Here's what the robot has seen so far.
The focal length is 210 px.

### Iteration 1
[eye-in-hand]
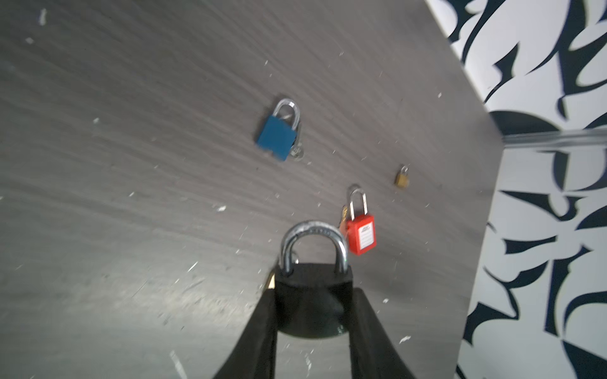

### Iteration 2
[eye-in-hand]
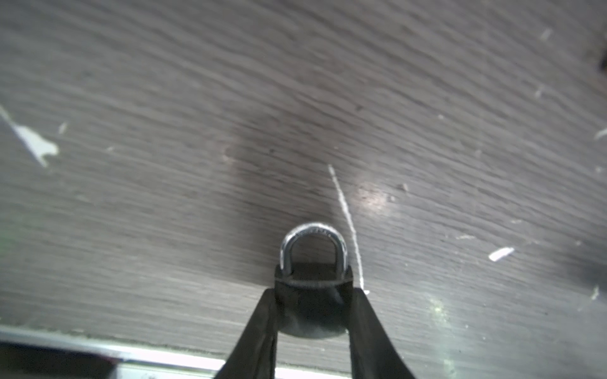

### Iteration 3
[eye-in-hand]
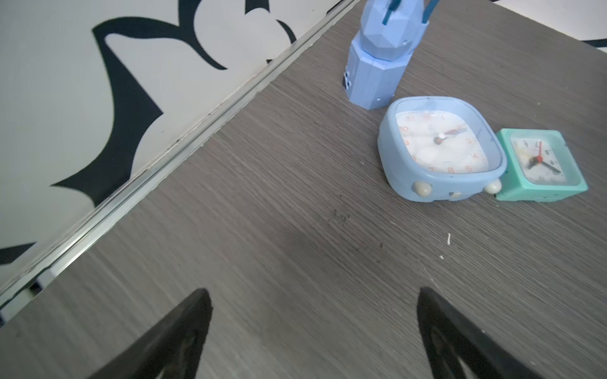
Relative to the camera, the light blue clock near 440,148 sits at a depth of 0.178 m.
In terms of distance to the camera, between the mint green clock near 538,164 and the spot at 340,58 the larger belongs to the spot at 340,58.
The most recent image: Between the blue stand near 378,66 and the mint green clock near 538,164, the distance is 0.168 m.
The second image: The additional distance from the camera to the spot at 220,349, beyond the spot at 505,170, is 0.040 m.
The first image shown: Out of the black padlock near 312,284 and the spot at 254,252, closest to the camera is the black padlock near 312,284.
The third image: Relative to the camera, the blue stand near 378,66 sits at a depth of 0.195 m.
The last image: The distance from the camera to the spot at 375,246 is 0.187 m.
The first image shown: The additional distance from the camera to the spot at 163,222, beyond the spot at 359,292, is 0.103 m.
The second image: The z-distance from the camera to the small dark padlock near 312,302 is 0.084 m.
